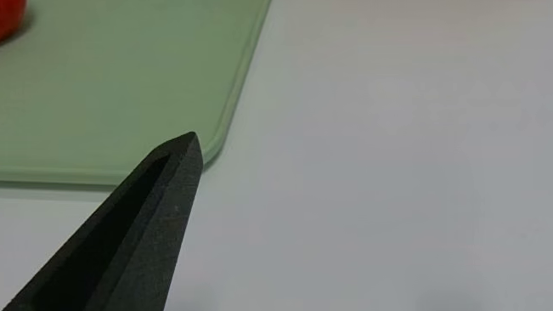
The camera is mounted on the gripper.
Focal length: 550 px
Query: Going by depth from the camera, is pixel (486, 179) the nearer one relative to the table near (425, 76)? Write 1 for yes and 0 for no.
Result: 1
